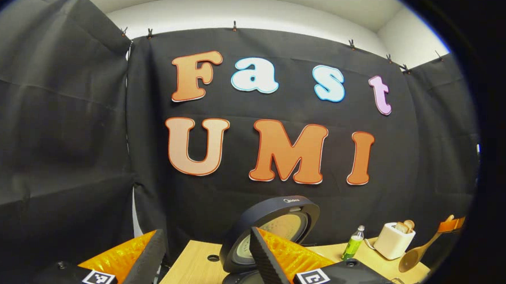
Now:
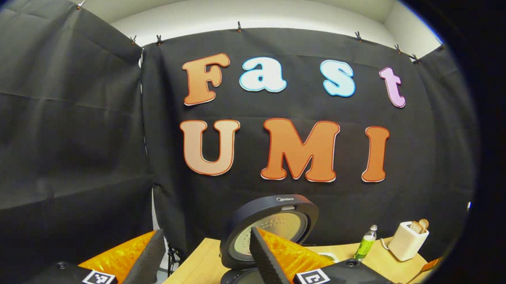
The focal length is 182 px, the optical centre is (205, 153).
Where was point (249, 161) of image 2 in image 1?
[237, 161]
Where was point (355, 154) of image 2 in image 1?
[341, 158]
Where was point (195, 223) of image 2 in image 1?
[178, 226]
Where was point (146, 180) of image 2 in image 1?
[127, 179]
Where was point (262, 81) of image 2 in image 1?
[254, 82]
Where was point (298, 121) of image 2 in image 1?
[288, 123]
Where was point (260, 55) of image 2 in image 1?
[254, 56]
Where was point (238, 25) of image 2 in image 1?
[234, 24]
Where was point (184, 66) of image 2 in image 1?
[175, 61]
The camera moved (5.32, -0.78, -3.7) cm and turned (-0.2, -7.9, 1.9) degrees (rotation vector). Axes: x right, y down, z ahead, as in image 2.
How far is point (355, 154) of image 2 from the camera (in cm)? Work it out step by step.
In image 1: (341, 158)
Lens distortion: too large to triangulate
Estimated depth ≈ 65.0 cm
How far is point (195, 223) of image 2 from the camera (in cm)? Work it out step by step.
In image 1: (178, 226)
Lens distortion: too large to triangulate
Estimated depth ≈ 101.2 cm
